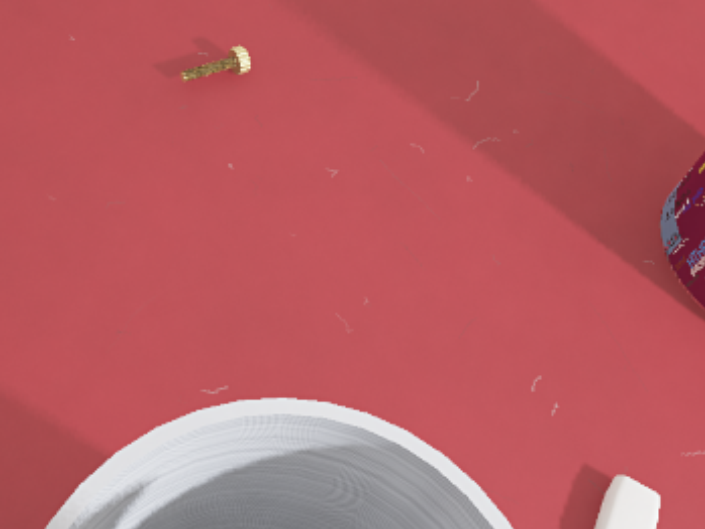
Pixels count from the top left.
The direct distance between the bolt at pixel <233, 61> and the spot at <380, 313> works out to 107mm.
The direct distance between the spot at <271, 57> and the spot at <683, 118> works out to 164mm.
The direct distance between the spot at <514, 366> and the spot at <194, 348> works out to 98mm.
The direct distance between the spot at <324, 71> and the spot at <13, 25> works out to 111mm.
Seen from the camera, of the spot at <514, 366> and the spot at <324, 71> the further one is the spot at <324, 71>.
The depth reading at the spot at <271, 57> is 347mm.
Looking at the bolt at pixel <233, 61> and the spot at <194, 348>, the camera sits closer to the spot at <194, 348>.
